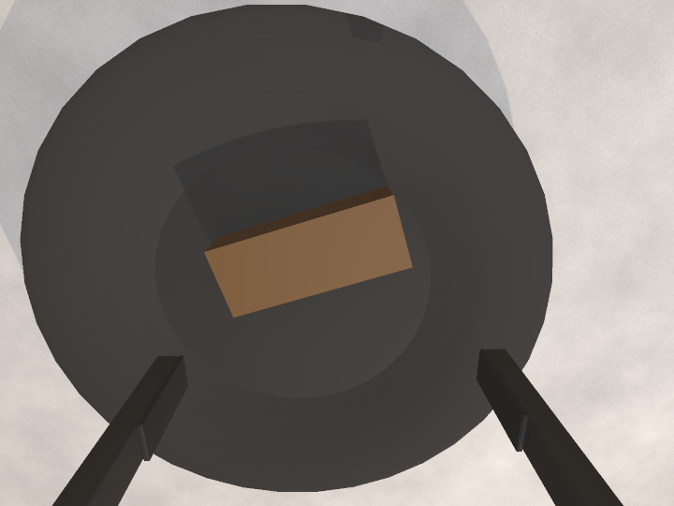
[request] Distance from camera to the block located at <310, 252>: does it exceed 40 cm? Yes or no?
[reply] No.
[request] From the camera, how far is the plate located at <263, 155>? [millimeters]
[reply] 170 mm.
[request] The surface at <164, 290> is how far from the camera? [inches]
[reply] 7.6 in.
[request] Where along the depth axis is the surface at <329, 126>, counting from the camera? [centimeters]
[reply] 16.3 cm.
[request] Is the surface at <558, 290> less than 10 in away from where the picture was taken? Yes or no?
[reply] Yes.
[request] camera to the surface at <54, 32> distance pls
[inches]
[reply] 6.2 in.
